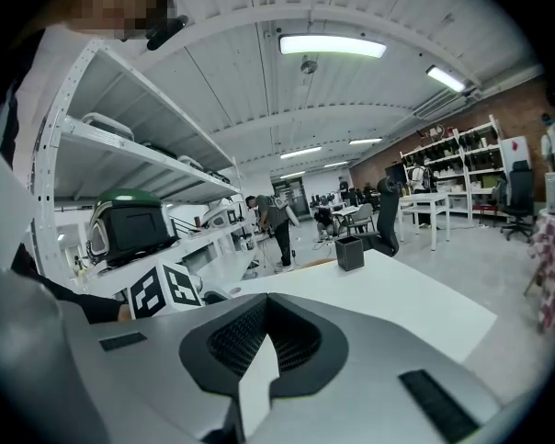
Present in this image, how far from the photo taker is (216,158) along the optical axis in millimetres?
1365

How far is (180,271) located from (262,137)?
3.225m

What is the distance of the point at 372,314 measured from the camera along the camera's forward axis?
27.7 cm

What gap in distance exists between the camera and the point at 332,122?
2.649 metres

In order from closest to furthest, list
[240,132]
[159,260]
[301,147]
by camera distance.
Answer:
[159,260] < [240,132] < [301,147]

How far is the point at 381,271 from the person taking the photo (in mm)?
431

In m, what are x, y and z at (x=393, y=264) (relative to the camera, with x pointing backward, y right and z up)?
(-0.441, 0.453, -0.162)

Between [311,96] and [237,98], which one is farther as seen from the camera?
[311,96]

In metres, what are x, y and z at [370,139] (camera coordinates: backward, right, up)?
(-3.125, 2.585, 2.277)

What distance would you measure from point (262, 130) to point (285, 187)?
2045 mm

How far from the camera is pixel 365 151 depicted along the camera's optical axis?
13.022ft

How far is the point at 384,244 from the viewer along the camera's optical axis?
122.7 cm

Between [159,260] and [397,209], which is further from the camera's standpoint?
[397,209]

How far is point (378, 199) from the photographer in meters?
4.038

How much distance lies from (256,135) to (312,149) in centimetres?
150.4

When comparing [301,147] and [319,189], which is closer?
[301,147]

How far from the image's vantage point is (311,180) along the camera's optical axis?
4323mm

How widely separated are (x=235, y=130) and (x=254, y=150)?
1139 mm

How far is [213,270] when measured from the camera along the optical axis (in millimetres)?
1285

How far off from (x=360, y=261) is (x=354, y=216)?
7.068 ft

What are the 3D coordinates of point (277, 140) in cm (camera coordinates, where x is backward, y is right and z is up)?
(-303.8, 0.1, 195.1)

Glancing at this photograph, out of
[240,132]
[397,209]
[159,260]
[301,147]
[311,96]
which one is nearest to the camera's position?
[159,260]

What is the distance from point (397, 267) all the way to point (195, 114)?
263.9 cm
